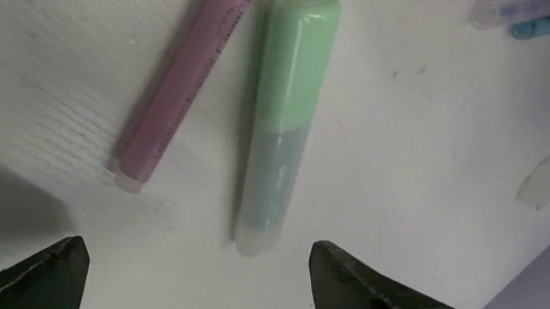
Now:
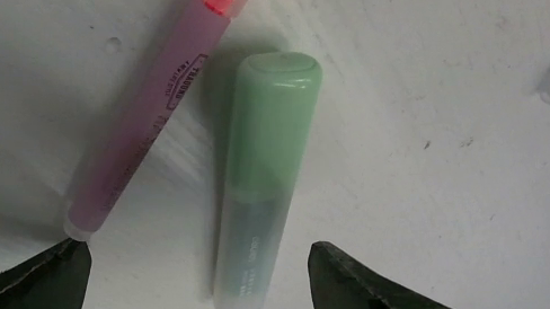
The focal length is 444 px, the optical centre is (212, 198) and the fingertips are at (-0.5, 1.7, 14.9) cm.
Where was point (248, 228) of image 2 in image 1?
[275, 159]
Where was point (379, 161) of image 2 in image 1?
[360, 93]
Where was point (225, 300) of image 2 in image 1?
[249, 236]
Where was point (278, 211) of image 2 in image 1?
[301, 139]
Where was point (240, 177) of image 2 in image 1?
[270, 109]
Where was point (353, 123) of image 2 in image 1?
[343, 57]
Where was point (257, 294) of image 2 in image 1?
[277, 226]
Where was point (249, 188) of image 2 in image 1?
[280, 119]
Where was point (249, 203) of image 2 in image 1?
[277, 134]
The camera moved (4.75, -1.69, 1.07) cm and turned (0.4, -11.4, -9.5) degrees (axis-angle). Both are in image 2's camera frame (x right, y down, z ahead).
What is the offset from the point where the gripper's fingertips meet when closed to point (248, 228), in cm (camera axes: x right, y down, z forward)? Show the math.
In image 1: (275, 159)
Lens distortion: small
Corrected for the turn = (275, 159) rotated by (-0.4, 11.4, 9.5) degrees = (374, 179)
Shift in x = 374 - 248 = 126 px
Pixels from centre = 374 - 212 = 162 px
Depth = (focal length * move right - pixels from centre * move ahead) / shift = (444 * 4.75 - 162 * 1.07) / 126 = (2109 - 173.34) / 126 = 1935.66 / 126 = 15.4 cm
Right of the camera = (x - centre x) * depth / focal length = (248 - 212) * 15.4 / 444 = 1.2 cm
Down from the camera = (y - centre y) * depth / focal length = (228 - 198) * 15.4 / 444 = 1.0 cm
Offset = (right, down, depth) - fingertips = (1.2, 1.0, 15.4) - (-0.5, 1.7, 14.9) = (1.7, -0.7, 0.5) cm
Between the fingers? maybe
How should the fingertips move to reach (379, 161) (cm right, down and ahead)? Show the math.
In image 1: (360, 93)
Lens distortion: small
Corrected for the turn = (360, 93) rotated by (-0.4, 11.4, 9.5) degrees = (483, 122)
Shift in x = 483 - 379 = 104 px
Pixels from centre = 483 - 212 = 271 px
Depth = (focal length * move right - pixels from centre * move ahead) / shift = (444 * 4.75 - 271 * 1.07) / 104 = (2109 - 289.97) / 104 = 1819.03 / 104 = 17.5 cm
Right of the camera = (x - centre x) * depth / focal length = (379 - 212) * 17.5 / 444 = 6.6 cm
Down from the camera = (y - centre y) * depth / focal length = (161 - 198) * 17.5 / 444 = -1.5 cm
Offset = (right, down, depth) - fingertips = (6.6, -1.5, 17.5) - (-0.5, 1.7, 14.9) = (7.1, -3.2, 2.6) cm
Between the fingers? no
